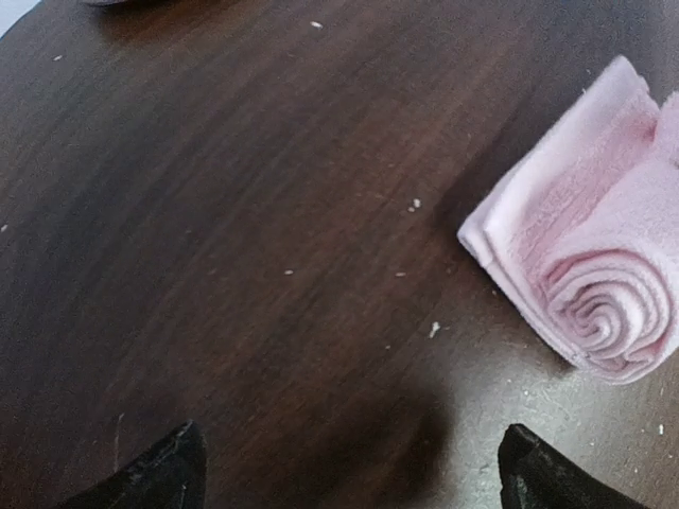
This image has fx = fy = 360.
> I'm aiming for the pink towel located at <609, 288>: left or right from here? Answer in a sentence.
The side of the gripper that the pink towel located at <609, 288> is on is the right.
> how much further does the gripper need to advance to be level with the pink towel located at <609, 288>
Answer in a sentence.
The axial distance from the jaws to the pink towel located at <609, 288> is 0.009 metres.
